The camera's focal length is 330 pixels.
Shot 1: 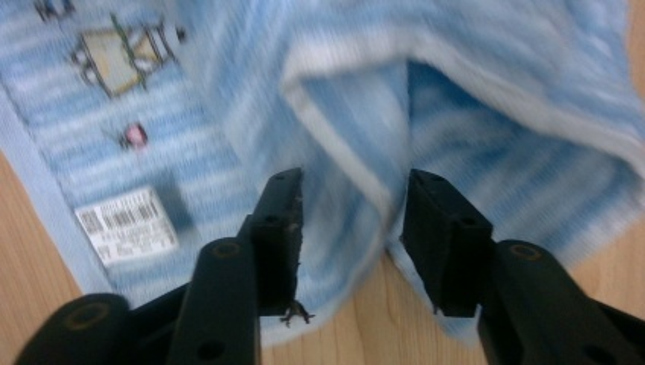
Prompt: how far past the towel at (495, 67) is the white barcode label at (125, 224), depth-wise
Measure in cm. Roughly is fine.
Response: The white barcode label at (125, 224) is 4 centimeters farther back.

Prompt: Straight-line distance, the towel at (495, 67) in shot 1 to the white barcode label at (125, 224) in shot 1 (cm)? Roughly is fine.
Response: 15 centimeters or so.

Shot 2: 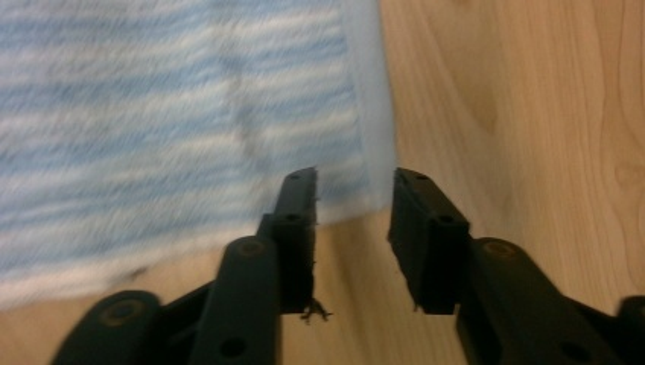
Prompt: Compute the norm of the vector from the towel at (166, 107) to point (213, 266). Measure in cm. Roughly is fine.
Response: My estimate is 6 centimeters.

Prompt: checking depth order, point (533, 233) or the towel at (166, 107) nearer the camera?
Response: That's the towel at (166, 107).

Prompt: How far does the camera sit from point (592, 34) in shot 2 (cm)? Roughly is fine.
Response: 13 centimeters from the camera.

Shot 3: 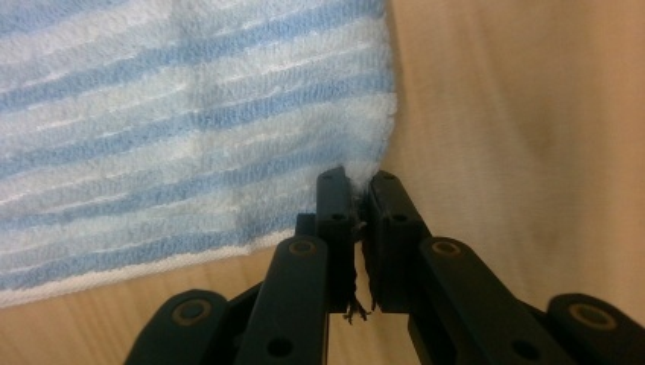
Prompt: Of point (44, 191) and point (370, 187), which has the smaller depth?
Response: Point (370, 187), it seems.

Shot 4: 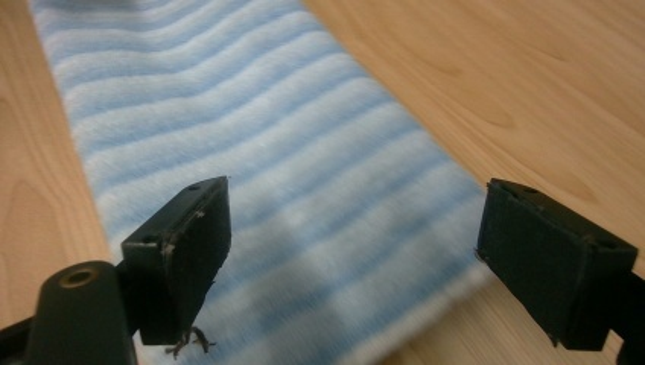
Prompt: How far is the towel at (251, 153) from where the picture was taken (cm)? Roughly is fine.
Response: The towel at (251, 153) sits about 16 centimeters away.

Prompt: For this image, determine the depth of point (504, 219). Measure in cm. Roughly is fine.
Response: Estimated at 9 centimeters.

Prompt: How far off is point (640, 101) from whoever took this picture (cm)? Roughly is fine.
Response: It's about 18 centimeters away.

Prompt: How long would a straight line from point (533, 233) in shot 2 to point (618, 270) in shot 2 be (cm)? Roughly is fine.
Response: roughly 5 centimeters

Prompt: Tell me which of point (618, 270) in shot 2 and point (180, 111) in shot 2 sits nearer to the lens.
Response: The nearer one is point (180, 111) in shot 2.

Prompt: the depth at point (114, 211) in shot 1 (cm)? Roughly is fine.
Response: Its depth is about 14 centimeters.

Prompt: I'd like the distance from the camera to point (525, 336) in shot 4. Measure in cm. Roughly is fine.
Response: 13 centimeters or so.

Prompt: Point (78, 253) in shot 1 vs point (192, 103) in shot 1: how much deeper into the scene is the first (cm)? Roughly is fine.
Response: 2 centimeters more distance.

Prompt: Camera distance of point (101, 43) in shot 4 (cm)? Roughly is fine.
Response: Roughly 18 centimeters.

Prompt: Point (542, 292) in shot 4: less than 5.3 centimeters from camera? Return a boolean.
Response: false

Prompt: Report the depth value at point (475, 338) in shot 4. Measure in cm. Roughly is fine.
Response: Maybe 13 centimeters.

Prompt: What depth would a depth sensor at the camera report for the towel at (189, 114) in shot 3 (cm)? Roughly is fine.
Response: Depth: 9 centimeters.

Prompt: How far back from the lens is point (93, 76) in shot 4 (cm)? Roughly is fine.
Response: Somewhere near 17 centimeters.

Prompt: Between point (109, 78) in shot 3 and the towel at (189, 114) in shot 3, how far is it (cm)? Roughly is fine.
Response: The distance is about 4 centimeters.

